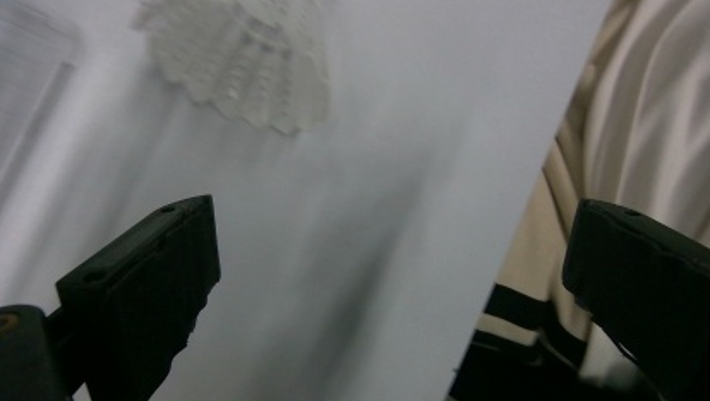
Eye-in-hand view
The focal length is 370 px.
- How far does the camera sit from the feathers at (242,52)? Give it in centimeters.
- Roughly 15.2 centimeters
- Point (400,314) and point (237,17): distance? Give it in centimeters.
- Roughly 14.2 centimeters
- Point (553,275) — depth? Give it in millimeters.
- Roughly 229 millimeters
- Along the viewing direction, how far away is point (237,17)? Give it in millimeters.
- Roughly 151 millimeters
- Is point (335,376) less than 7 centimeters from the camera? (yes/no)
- No
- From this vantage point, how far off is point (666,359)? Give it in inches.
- Roughly 2.7 inches
